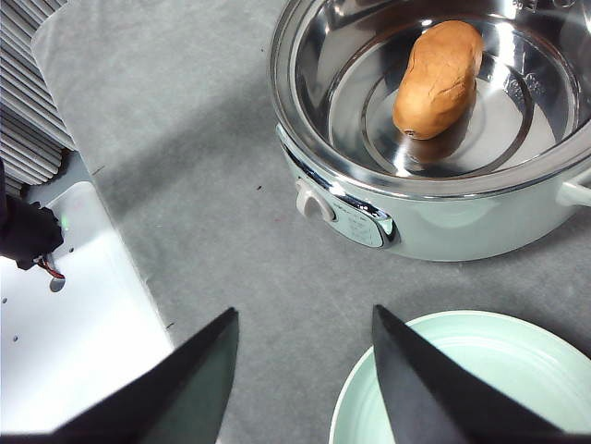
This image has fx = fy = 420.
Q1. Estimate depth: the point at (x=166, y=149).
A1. Around 0.476 metres

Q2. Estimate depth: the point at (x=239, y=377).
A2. Around 0.359 metres

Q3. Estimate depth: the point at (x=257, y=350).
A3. Around 0.363 metres

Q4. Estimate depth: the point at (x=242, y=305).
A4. Around 0.382 metres

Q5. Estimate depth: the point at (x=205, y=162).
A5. Around 0.454 metres

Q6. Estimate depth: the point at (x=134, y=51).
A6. Around 0.552 metres

